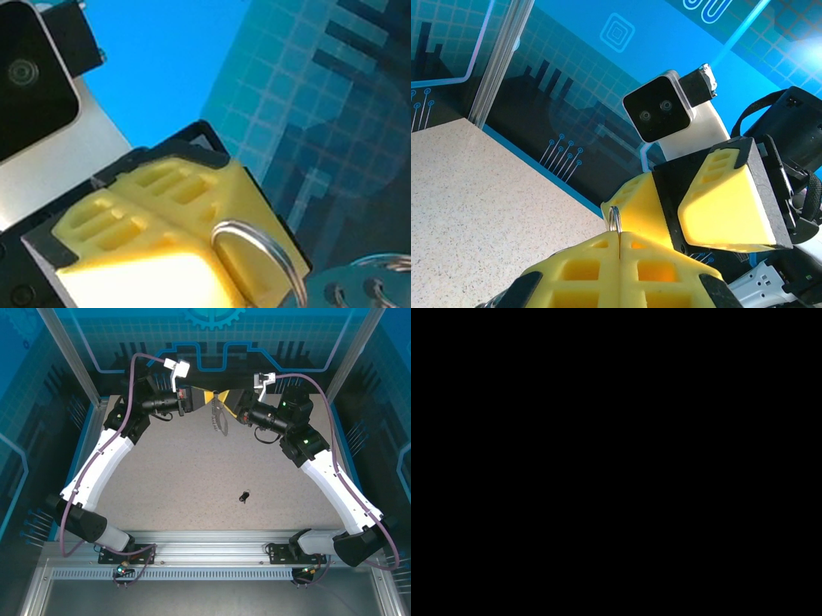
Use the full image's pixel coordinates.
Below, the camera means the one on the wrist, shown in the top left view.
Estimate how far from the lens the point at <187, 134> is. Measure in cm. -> Estimated at 21.1 centimetres.
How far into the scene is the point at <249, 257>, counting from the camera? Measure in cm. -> I'd say 11.3 centimetres.
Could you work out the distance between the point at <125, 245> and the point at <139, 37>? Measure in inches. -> About 24.9 inches apart.
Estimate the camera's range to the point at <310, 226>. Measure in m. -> Somewhere near 0.774 metres.
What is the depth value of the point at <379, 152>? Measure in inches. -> Maybe 31.1 inches.
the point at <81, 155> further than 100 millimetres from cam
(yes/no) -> Yes
